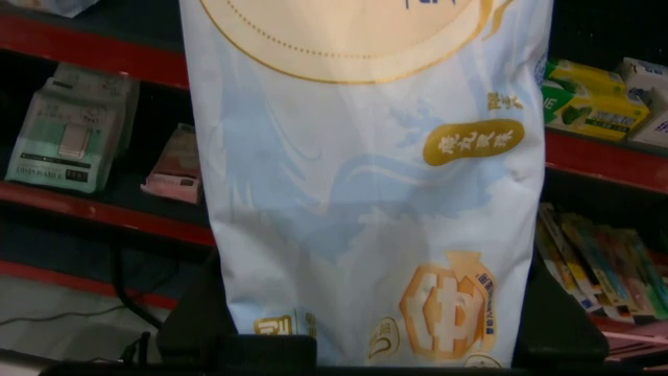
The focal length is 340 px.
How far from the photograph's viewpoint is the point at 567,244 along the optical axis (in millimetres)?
739

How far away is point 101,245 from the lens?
104.0 cm

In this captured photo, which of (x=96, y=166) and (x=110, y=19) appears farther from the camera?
(x=96, y=166)

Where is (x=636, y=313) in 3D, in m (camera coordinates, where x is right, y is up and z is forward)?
(0.589, -0.245, 0.665)

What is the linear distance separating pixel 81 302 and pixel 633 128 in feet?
4.459

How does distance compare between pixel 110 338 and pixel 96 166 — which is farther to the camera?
pixel 110 338

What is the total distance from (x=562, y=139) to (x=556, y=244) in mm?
461

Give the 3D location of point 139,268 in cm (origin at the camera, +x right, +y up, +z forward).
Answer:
(-58.0, -24.1, 101.4)

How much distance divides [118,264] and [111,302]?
0.467 feet

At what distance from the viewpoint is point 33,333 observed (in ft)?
3.263

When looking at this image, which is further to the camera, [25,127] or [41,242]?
[41,242]

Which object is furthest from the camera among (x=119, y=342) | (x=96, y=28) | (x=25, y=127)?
(x=119, y=342)

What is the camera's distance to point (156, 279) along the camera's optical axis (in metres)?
1.005

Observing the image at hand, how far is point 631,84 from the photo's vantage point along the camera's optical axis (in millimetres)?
397

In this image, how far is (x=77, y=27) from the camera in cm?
38.0

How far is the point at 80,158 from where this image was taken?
710mm

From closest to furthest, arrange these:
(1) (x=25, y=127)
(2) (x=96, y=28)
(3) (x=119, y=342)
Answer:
(2) (x=96, y=28) → (1) (x=25, y=127) → (3) (x=119, y=342)

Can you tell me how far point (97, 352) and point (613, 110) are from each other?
1280 mm

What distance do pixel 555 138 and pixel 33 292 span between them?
1.408m

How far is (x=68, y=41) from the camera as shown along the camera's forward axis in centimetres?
38.4

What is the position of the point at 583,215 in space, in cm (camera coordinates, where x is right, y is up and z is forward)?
(58.8, -6.4, 80.0)

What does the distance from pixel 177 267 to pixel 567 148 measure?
1.016 metres

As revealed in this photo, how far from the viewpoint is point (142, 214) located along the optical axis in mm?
702
